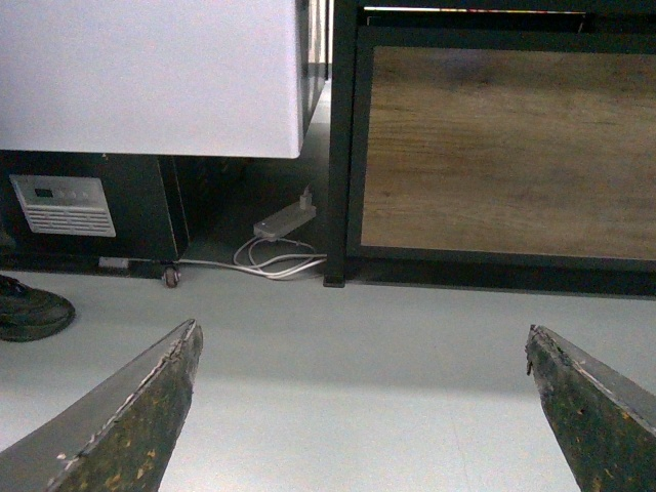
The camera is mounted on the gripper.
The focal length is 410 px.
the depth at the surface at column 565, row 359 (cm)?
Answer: about 8.5 cm
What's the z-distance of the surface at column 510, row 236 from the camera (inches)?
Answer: about 38.3 in
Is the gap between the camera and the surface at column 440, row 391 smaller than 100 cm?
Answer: yep
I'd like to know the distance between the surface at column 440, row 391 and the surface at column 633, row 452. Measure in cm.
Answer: about 75.0 cm
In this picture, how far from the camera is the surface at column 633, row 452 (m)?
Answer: about 0.069 m
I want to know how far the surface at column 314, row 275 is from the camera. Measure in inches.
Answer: about 41.7 in
